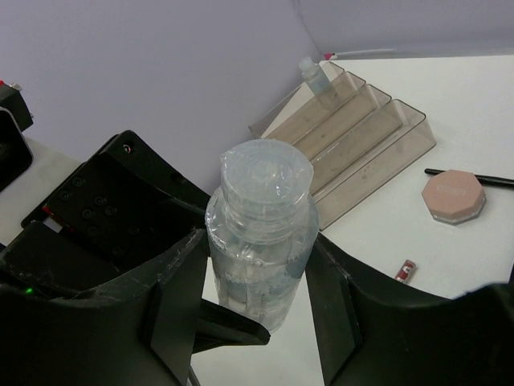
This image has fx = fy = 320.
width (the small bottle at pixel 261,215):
3.8 cm.
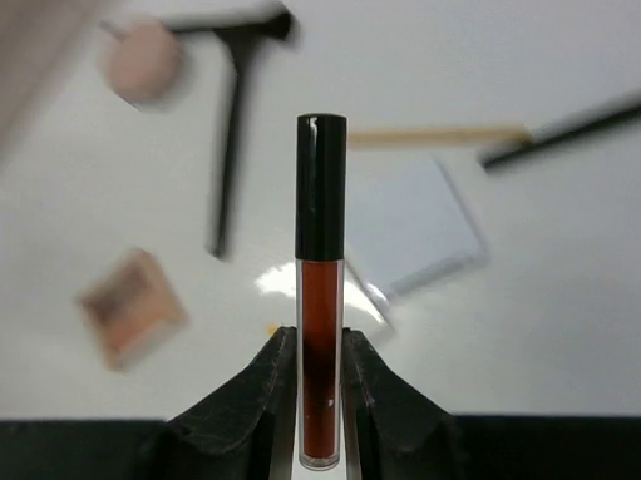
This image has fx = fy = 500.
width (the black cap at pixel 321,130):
1.3 cm.
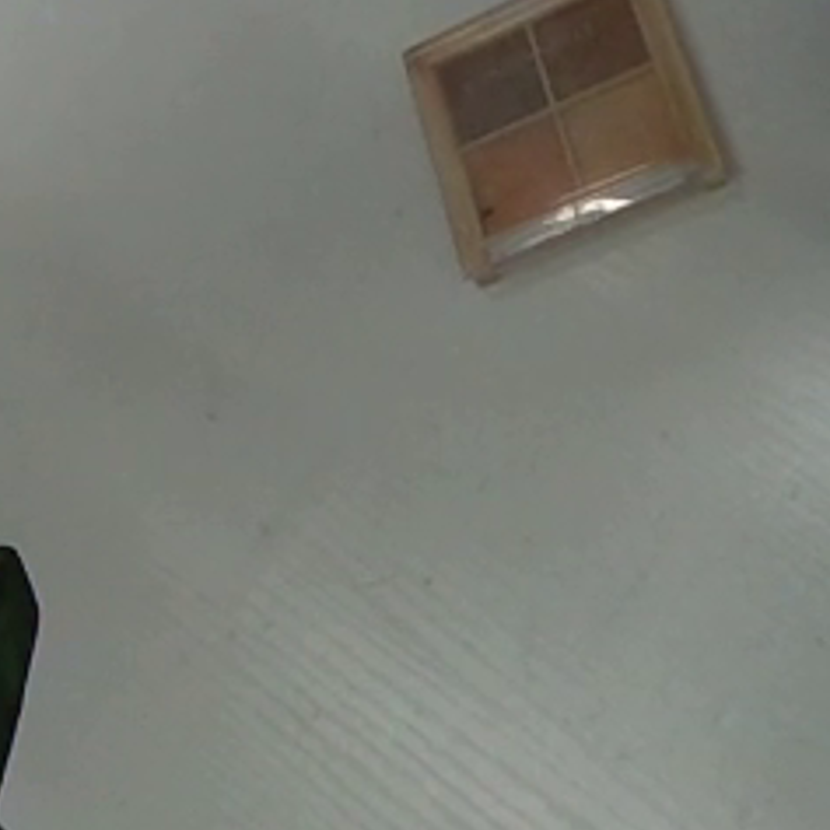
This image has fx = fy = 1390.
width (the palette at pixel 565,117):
6.7 cm.
